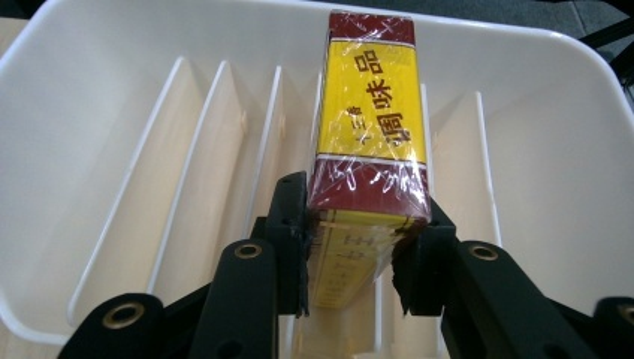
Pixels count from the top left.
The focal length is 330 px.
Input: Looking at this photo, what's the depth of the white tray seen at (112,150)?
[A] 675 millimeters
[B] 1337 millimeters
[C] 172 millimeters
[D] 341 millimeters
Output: C
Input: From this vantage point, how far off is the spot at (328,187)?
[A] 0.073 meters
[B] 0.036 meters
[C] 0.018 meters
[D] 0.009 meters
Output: A
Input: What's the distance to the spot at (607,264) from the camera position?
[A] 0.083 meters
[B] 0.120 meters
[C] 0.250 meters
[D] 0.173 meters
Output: B
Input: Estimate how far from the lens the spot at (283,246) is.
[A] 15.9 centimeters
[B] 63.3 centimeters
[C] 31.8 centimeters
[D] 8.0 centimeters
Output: D
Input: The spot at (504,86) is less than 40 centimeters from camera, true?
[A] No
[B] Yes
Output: B
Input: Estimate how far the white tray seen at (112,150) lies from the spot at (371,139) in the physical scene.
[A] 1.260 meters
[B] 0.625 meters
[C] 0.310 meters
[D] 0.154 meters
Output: D
